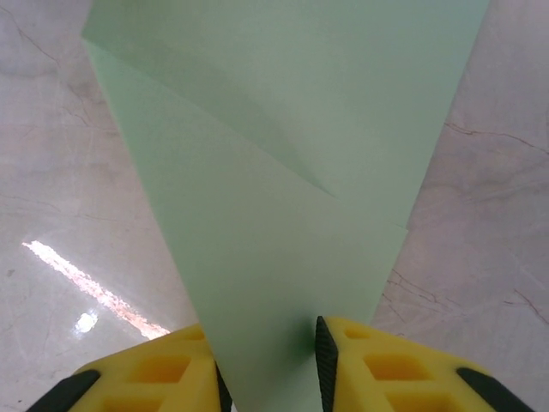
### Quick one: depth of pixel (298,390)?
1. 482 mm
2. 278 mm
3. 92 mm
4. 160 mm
3. 92 mm

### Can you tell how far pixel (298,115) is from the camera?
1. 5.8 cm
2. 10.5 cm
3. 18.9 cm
2. 10.5 cm

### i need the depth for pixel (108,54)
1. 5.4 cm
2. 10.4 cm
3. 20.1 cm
2. 10.4 cm

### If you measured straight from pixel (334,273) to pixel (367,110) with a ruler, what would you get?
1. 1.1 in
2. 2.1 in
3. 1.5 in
2. 2.1 in

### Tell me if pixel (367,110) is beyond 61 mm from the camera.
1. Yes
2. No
1. Yes

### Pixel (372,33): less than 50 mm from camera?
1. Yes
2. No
2. No

